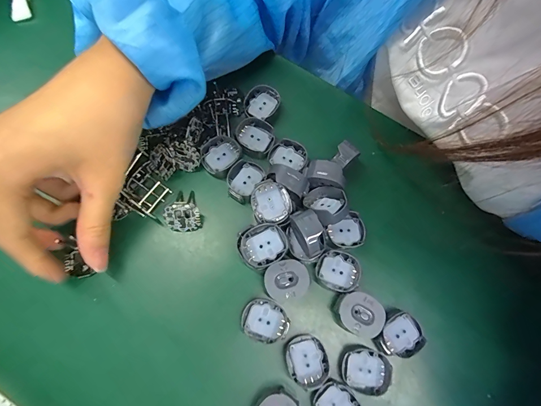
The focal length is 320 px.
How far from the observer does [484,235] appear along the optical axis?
20.9cm

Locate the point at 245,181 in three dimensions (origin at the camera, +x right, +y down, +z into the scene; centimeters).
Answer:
(-1.8, -1.5, 22.4)

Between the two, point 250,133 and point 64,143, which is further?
point 250,133

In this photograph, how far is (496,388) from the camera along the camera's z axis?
0.645 ft

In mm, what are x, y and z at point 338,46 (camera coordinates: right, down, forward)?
(56, -130, 265)

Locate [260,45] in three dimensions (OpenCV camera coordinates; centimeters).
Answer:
(-0.7, -11.7, 23.7)

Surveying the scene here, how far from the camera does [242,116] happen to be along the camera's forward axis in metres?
0.246

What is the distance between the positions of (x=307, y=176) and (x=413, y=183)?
0.075 metres

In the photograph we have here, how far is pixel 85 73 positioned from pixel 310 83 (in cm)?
16.2

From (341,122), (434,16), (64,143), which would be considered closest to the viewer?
(64,143)

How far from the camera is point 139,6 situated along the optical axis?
15.2cm

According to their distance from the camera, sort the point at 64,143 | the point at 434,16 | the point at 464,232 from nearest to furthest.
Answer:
the point at 64,143, the point at 434,16, the point at 464,232

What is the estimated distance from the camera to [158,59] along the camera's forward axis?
0.519 ft

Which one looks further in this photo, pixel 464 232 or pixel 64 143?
pixel 464 232

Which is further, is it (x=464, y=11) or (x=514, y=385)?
(x=514, y=385)

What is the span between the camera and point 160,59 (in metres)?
0.159

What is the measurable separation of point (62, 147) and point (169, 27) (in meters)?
0.080

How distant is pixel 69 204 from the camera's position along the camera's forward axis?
0.659 ft

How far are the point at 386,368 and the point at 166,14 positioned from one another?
9.00 inches

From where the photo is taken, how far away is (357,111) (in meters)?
0.253

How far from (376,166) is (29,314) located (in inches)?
9.90

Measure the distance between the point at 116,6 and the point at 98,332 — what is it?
192mm

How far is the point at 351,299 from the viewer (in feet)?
0.641
